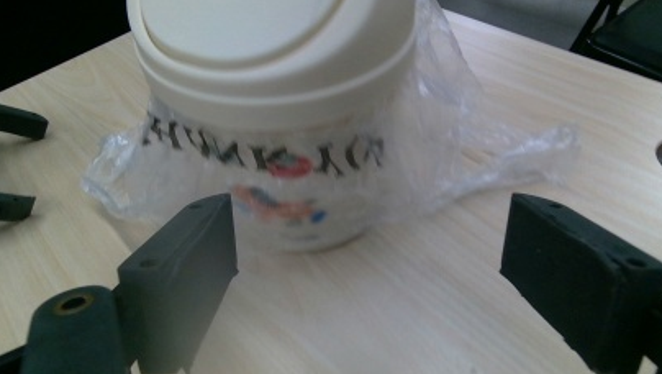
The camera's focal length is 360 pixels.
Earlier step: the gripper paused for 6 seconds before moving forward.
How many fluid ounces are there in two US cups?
16 fluid ounces
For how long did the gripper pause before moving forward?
6 seconds
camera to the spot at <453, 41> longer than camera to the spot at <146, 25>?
yes
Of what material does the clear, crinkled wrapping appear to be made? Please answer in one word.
Plastic
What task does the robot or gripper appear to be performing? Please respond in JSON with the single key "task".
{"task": "approaching a lidded container on a table, apparently to grasp it"}
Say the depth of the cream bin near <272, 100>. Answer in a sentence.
Relative to the camera, the cream bin near <272, 100> sits at a depth of 5.3 inches.
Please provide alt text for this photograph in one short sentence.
An open gripper faces a cream-lidded container surrounded by clear wrapping on a light table.
